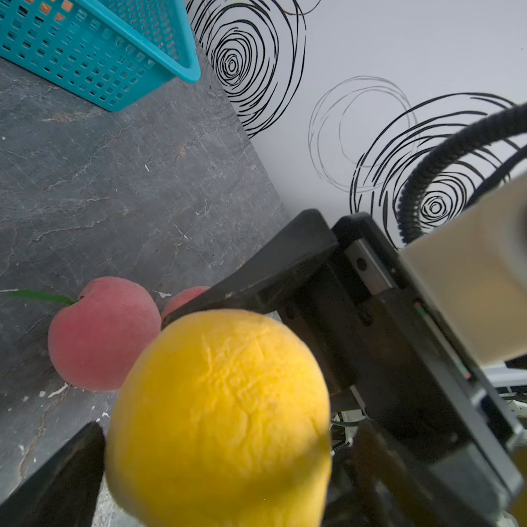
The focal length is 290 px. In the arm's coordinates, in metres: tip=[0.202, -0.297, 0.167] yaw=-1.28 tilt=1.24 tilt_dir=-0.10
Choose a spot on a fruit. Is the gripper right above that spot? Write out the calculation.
Fruit: at (221, 420)
Spot straight below the gripper: (39, 456)
Gap right in the image ≈ -0.020 m (as if seen from straight overhead; perspective puts the point's pixel right of the landing spot)
Gap up in the image ≈ 0.001 m
Image right, in the arm's axes = (cos(yaw), sin(yaw)) = (cos(-1.28), sin(-1.28)) = (0.287, -0.958)
Image up, in the arm's axes = (-sin(yaw), cos(yaw)) = (0.958, 0.287)
Move = gap right · image right + gap up · image up = -0.020 · (0.287, -0.958) + 0.001 · (0.958, 0.287) = (-0.005, 0.019) m
Target = tip + move = (0.202, -0.297) + (-0.005, 0.019) = (0.197, -0.278) m
Distance to move = √((-0.005)² + 0.019²) = 0.01965 m
Lined up (within 0.02 m)? 0.01965 < 0.02, so yes
